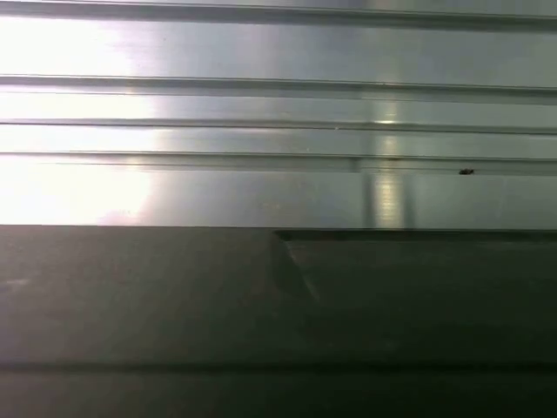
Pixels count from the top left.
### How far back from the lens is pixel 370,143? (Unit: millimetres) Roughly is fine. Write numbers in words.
One hundred ninety-eight millimetres.

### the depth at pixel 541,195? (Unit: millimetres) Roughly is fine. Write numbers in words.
Two hundred eleven millimetres.

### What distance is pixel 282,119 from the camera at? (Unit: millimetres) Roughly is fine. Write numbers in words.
One hundred ninety-four millimetres.

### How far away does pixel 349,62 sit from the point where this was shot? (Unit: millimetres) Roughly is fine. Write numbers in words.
One hundred eighty-eight millimetres.

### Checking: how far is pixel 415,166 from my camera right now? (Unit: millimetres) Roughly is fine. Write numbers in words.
Two hundred five millimetres.

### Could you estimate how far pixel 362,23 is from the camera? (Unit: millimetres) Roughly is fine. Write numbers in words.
One hundred eighty-seven millimetres.

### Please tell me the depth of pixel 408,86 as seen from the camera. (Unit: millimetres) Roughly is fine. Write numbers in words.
One hundred ninety-two millimetres.

